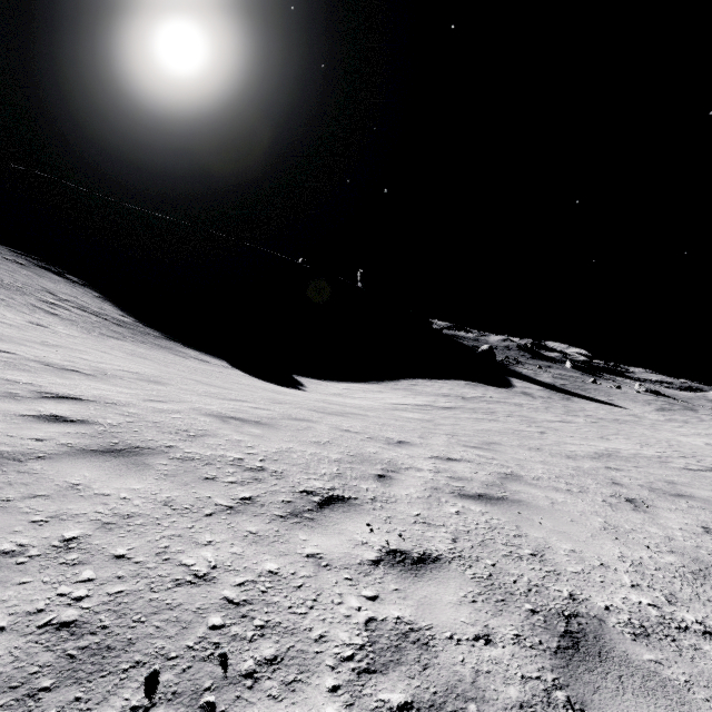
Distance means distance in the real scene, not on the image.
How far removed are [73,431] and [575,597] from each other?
500cm

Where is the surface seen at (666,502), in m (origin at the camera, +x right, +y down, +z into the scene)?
(5.84, 2.75, 6.69)

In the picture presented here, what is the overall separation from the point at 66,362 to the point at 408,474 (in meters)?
8.12

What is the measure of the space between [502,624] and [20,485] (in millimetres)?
3473

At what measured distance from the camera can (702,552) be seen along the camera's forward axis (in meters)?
4.45

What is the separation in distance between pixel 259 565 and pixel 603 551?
3.67 m

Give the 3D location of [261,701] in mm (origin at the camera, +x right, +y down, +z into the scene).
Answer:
(-391, 1437, 1480)

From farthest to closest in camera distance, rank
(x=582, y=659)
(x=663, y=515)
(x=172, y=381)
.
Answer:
(x=172, y=381) > (x=663, y=515) > (x=582, y=659)

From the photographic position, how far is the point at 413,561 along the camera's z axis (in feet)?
9.19

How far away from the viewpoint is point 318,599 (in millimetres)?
2152

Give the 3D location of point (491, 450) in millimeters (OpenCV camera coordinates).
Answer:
(3337, 2321, 8789)

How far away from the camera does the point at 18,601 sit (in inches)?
65.4

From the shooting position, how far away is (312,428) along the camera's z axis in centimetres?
674

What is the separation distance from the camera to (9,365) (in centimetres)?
634

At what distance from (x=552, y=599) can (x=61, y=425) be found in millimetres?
4997

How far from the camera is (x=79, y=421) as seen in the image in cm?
419

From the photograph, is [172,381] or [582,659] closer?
[582,659]

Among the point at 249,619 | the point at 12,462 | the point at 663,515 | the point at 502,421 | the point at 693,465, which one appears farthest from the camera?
the point at 502,421

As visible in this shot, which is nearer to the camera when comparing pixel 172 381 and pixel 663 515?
pixel 663 515

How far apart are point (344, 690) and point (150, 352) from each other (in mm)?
21101

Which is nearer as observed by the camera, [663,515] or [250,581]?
[250,581]

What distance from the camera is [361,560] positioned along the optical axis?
266 cm

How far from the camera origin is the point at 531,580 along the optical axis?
114 inches
